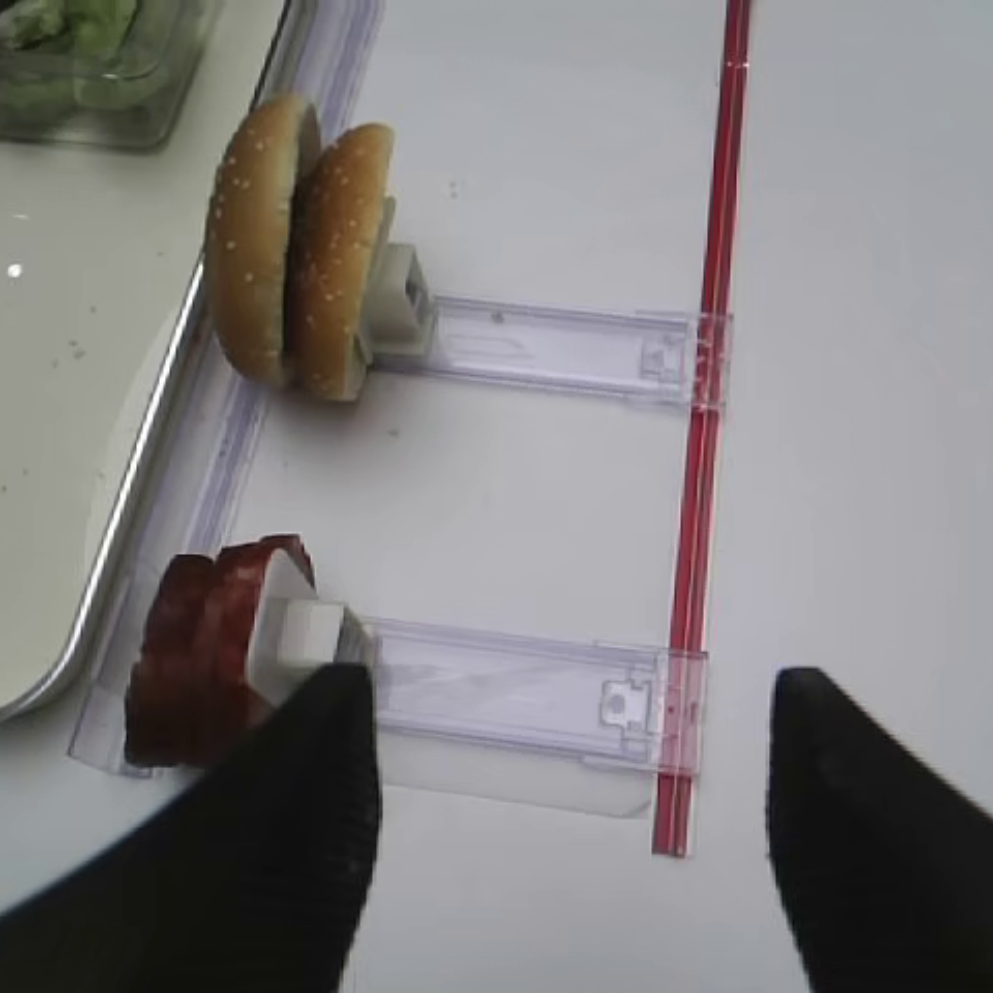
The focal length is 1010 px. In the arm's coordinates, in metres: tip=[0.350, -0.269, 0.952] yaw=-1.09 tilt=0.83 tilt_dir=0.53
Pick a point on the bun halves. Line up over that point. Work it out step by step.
Bun halves: at (301, 228)
Where the gripper would land: (606, 868)
Gap right in the picture ≈ -0.090 m
Gap up in the picture ≈ 0.179 m
Picture right, in the arm's axes = (cos(yaw), sin(yaw)) = (cos(-1.09), sin(-1.09)) = (0.462, -0.887)
Picture up, in the arm's axes = (-sin(yaw), cos(yaw)) = (0.887, 0.462)
Move = gap right × picture right + gap up × picture up = -0.090 × (0.462, -0.887) + 0.179 × (0.887, 0.462) = (0.117, 0.163) m
Goal = tip + move = (0.350, -0.269) + (0.117, 0.163) = (0.467, -0.106) m
Length of the move = √(0.117² + 0.163²) = 0.201 m
Lined up before the move (within 0.02 m)? 0.201 ≥ 0.02, so no
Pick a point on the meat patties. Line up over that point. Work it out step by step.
Meat patties: at (207, 650)
Where the gripper would land: (606, 868)
Gap right in the picture ≈ -0.102 m
Gap up in the picture ≈ 0.049 m
Picture right, in the arm's axes = (cos(yaw), sin(yaw)) = (cos(-1.09), sin(-1.09)) = (0.462, -0.887)
Picture up, in the arm's axes = (-sin(yaw), cos(yaw)) = (0.887, 0.462)
Move = gap right × picture right + gap up × picture up = -0.102 × (0.462, -0.887) + 0.049 × (0.887, 0.462) = (-0.004, 0.113) m
Goal = tip + move = (0.350, -0.269) + (-0.004, 0.113) = (0.346, -0.156) m
Length of the move = √((-0.004)² + 0.113²) = 0.113 m
Lined up before the move (within 0.02 m)? 0.113 ≥ 0.02, so no
